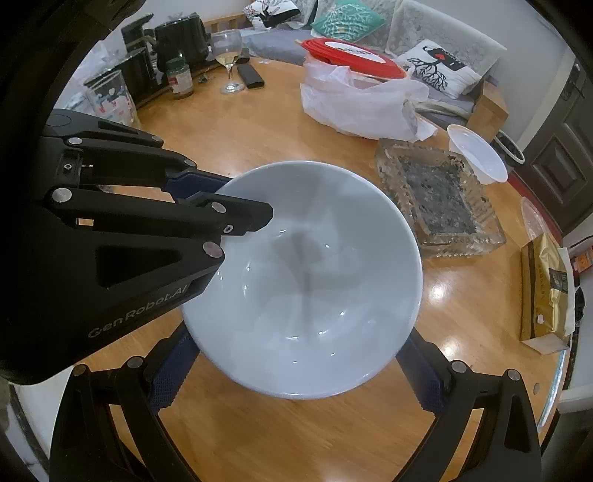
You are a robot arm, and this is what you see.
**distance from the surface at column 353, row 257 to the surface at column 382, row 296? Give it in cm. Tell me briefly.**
approx 3.0cm

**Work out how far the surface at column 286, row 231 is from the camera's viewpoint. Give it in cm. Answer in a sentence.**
The surface at column 286, row 231 sits about 14.1cm away.

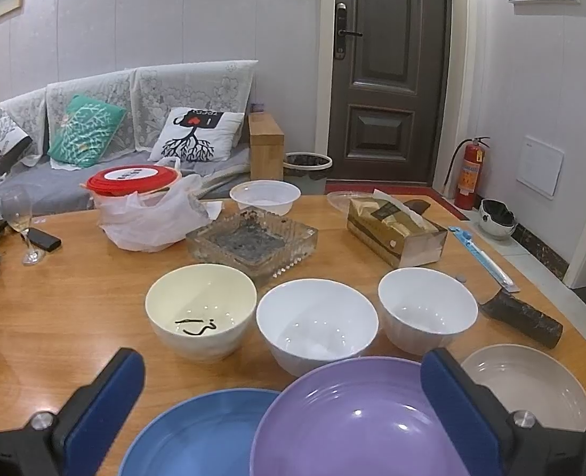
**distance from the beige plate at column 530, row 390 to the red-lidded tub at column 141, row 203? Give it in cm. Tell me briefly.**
approx 60.0cm

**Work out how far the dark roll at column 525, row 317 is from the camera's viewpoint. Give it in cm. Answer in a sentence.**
The dark roll at column 525, row 317 sits about 35.5cm away.

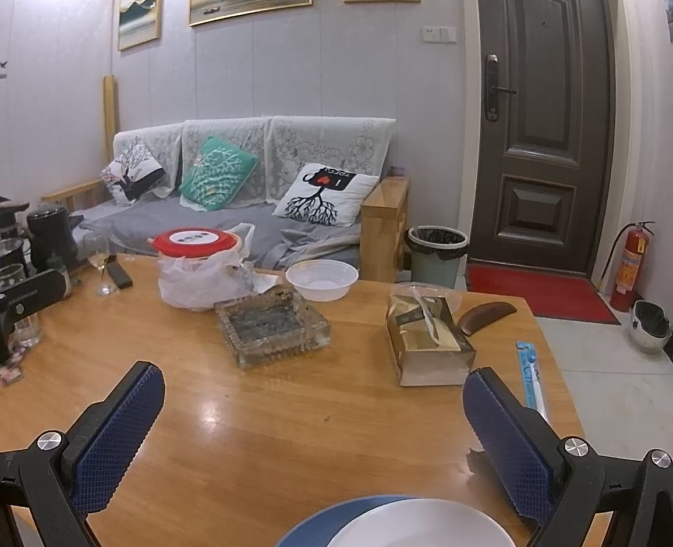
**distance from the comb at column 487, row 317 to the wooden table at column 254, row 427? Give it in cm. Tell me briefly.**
approx 45.7cm

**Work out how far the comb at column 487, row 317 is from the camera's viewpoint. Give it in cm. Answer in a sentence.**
The comb at column 487, row 317 sits about 62.7cm away.

